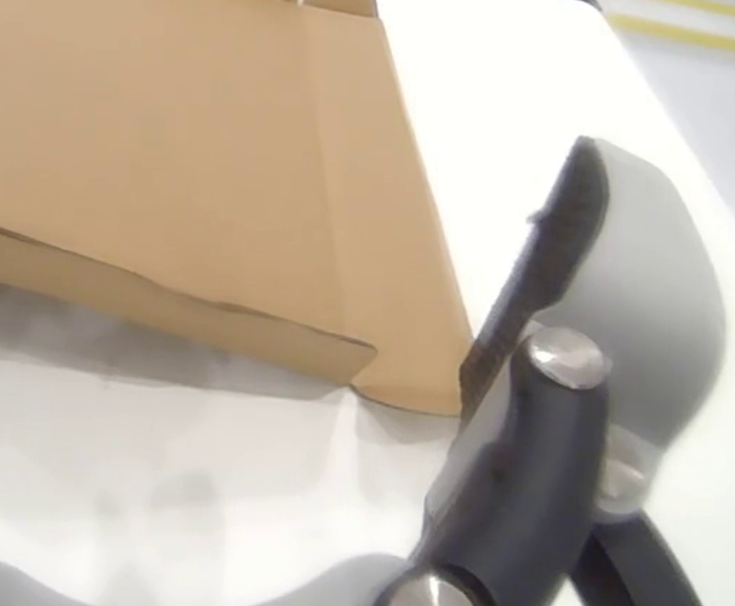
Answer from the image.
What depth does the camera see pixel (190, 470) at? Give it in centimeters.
27.7 cm

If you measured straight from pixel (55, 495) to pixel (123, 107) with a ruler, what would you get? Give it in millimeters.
177 mm

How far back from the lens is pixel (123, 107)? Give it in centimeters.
31.2 cm

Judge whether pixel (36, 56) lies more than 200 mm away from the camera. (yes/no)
Yes

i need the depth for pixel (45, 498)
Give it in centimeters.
25.1 cm

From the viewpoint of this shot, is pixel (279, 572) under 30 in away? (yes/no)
Yes

